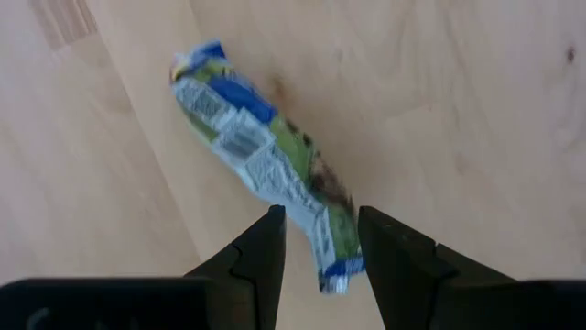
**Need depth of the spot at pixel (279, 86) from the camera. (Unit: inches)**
5.5

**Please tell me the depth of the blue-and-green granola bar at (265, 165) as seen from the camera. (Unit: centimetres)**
12.0

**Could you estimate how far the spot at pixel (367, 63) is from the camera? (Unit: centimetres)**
13.5

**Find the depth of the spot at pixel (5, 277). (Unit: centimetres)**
17.5

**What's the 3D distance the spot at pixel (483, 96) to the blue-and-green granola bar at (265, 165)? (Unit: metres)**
0.104

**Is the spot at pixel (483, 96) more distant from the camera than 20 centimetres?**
nope

